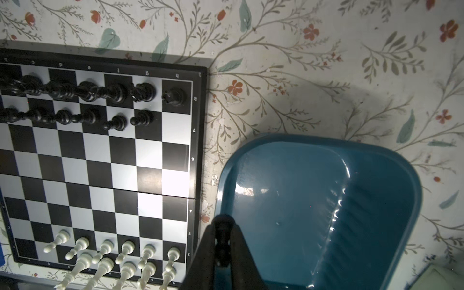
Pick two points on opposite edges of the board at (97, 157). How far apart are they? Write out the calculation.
Physical size ≈ 24.7 cm
Endpoints: (89, 253), (106, 58)
Size in pixels = √((106 − 89)² + (253 − 58)²) = 196 px
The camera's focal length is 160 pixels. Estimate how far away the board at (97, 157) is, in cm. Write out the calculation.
Depth = focal length × physical size / size in pixels = 160 × 24.7 / 196 = 20.2 cm
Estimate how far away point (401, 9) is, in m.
0.15
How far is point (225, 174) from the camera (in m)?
0.14
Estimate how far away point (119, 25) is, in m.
0.18
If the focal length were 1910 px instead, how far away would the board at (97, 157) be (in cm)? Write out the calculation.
Depth = focal length × physical size / size in pixels = 1910 × 24.7 / 196 = 240.7 cm
